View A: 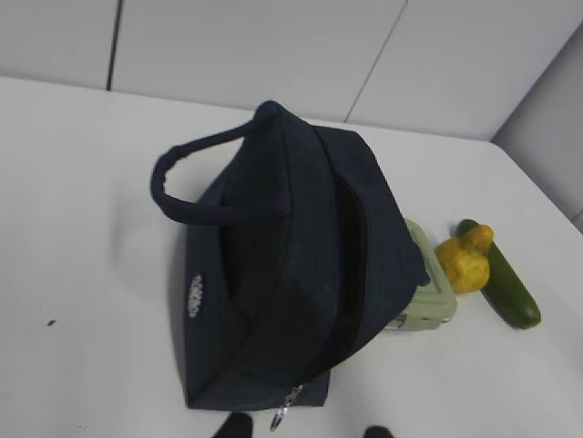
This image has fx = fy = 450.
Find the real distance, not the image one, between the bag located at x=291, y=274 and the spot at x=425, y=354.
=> ~25.6 cm.
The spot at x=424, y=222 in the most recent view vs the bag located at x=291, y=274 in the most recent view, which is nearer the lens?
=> The bag located at x=291, y=274 in the most recent view.
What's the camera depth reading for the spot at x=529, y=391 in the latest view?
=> ~47.2 cm.
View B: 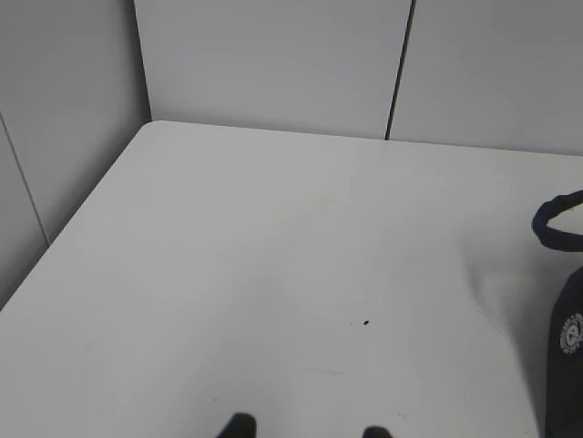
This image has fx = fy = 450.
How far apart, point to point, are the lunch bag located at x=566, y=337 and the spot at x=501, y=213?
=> ~20.8 cm.
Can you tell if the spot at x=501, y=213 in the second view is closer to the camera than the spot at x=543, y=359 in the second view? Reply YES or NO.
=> NO.
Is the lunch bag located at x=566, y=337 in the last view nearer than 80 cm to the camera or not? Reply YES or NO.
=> YES.
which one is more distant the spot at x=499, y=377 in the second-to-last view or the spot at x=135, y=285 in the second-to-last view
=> The spot at x=499, y=377 in the second-to-last view.
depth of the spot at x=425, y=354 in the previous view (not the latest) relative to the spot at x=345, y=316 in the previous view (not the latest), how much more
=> ~17.3 cm.
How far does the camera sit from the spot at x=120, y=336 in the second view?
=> ~41.1 cm.
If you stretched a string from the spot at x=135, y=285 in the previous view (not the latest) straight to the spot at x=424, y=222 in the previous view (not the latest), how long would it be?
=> ~37.5 cm.
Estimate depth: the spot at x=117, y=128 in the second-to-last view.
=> ~51.5 cm.
